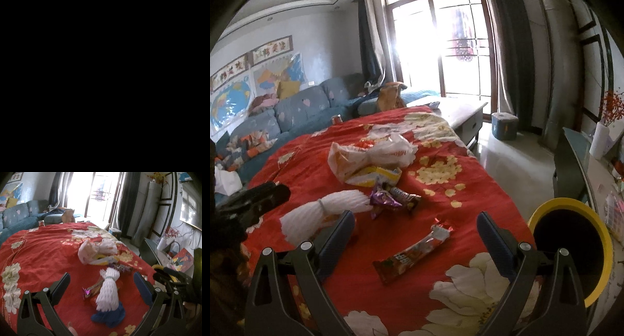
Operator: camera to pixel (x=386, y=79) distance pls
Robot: 2.37 m.
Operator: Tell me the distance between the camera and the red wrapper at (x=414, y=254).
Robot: 0.15 m.
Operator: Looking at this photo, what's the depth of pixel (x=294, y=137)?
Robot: 1.47 m.
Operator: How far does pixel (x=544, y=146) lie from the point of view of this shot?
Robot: 1.30 m.
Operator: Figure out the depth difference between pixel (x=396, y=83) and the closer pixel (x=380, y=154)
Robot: 2.03 m.
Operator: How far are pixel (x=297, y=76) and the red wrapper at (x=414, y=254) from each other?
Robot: 3.14 m.
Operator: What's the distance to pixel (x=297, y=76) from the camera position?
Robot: 1.81 m.
